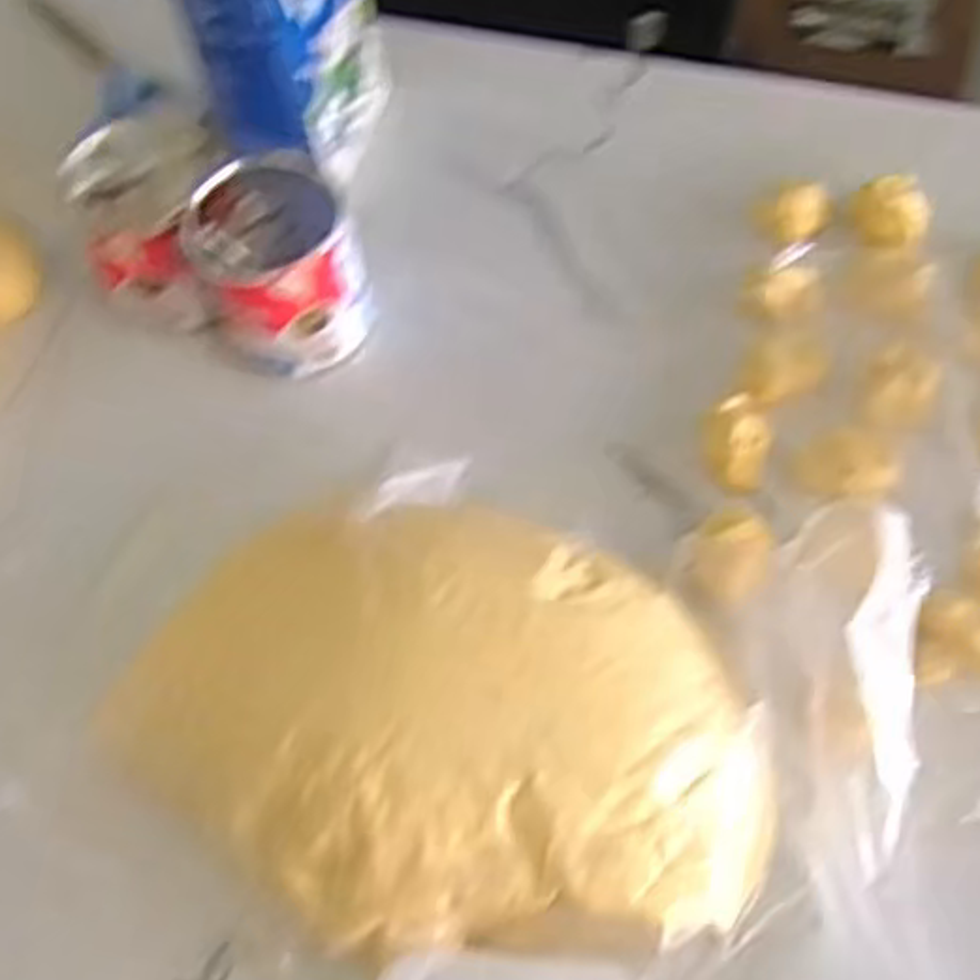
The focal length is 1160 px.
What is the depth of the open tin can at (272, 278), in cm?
57.0
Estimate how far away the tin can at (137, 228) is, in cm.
59.1
